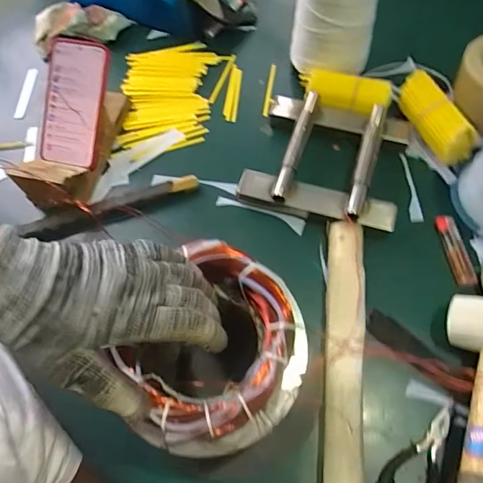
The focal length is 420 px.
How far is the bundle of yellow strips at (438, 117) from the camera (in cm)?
58.0
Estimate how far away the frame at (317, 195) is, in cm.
56.6
